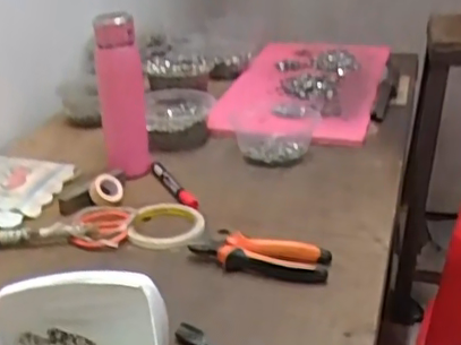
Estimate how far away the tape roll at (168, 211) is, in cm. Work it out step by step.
Edges: (128, 226), (205, 226)
Real size parallel to the image plane: about 9.4 cm
Size in the image = 205 - 128 = 77 px
Focal length: about 670 px
Depth = focal length * real size / size in the image = 670 * 9.4 / 77 = 81.8 cm
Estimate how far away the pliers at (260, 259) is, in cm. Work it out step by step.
Edges: (187, 246), (328, 270)
Real size parallel to the image plane: about 15.5 cm
Size in the image = sqrt((328 - 187)^2 + (270 - 246)^2) = 143 px
Depth = focal length * real size / size in the image = 670 * 15.5 / 143 = 72.6 cm
